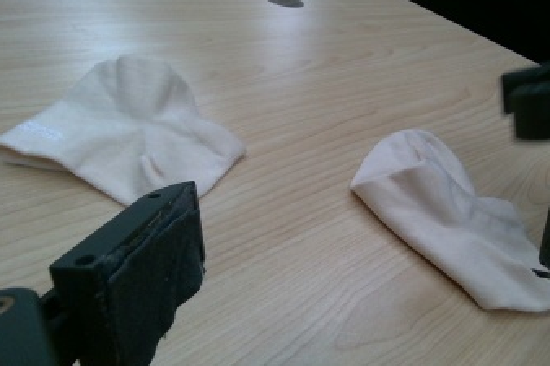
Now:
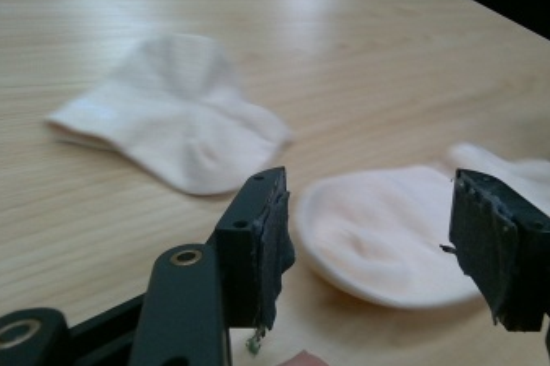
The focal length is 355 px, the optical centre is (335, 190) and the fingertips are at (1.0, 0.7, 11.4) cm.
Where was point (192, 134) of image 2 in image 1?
[142, 151]
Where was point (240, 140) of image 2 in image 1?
[192, 156]
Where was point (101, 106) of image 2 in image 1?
[50, 128]
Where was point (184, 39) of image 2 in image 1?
[136, 60]
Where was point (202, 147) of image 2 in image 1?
[151, 164]
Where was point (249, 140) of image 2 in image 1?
[202, 156]
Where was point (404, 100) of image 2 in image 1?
[362, 111]
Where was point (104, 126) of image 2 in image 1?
[52, 147]
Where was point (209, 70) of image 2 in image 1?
[161, 89]
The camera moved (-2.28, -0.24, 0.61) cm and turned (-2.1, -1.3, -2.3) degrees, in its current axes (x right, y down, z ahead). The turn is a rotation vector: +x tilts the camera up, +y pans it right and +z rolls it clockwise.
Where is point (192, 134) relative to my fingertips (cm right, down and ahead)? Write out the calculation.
Match in image 1: (142, 151)
Lens distortion: small
With the camera's turn undone = (142, 151) rotated by (2.1, 1.3, 2.3) degrees = (153, 131)
Parallax in x = 153 - 192 = -39 px
Pixels from centre = 153 - 335 = -182 px
Depth = (focal length * move right - pixels from centre * move ahead) / parallax = (355 * (-2.28) - (-182) * 0.61) / (-39) = (-809.4 - (-111.02)) / (-39) = -698.38 / (-39) = 17.9 cm
Right of the camera = (x - centre x) * depth / focal length = (192 - 335) * 17.9 / 355 = -7.2 cm
Down from the camera = (y - centre y) * depth / focal length = (134 - 190) * 17.9 / 355 = -2.8 cm
From the fingertips = (right, down, depth) - fingertips = (-7.2, -2.8, 17.9) - (1.0, 0.7, 11.4) = (-8.2, -3.5, 6.5) cm
If I closed now, would that point be between the fingertips? no
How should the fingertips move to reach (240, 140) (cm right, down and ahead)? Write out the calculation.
Match in image 1: (192, 156)
Lens distortion: small
With the camera's turn undone = (192, 156) rotated by (2.1, 1.3, 2.3) degrees = (202, 138)
Parallax in x = 202 - 240 = -38 px
Pixels from centre = 202 - 335 = -133 px
Depth = (focal length * move right - pixels from centre * move ahead) / parallax = (355 * (-2.28) - (-133) * 0.61) / (-38) = (-809.4 - (-81.13)) / (-38) = -728.27 / (-38) = 19.2 cm
Right of the camera = (x - centre x) * depth / focal length = (240 - 335) * 19.2 / 355 = -5.1 cm
Down from the camera = (y - centre y) * depth / focal length = (140 - 190) * 19.2 / 355 = -2.7 cm
From the fingertips = (right, down, depth) - fingertips = (-5.1, -2.7, 19.2) - (1.0, 0.7, 11.4) = (-6.1, -3.4, 7.8) cm
If I closed now, would that point be between the fingertips? no
